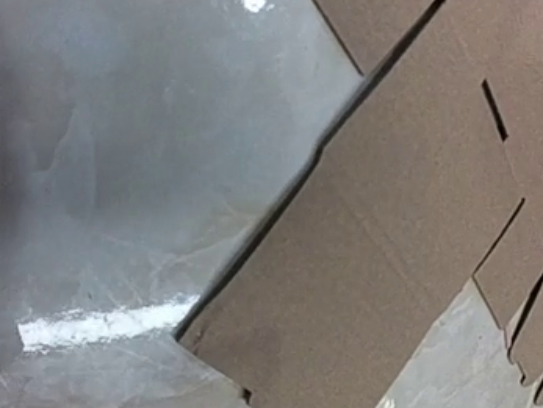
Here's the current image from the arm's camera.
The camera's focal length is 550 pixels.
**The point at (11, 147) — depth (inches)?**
3.9 in

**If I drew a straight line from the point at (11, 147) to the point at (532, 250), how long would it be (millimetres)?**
234 mm

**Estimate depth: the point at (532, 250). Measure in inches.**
9.8 in

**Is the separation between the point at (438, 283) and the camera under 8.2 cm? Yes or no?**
no

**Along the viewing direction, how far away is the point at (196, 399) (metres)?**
0.145 m

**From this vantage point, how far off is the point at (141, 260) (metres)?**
0.124 m

